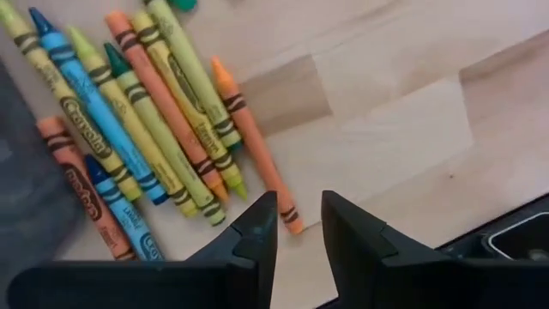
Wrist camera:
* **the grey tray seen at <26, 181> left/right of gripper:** left
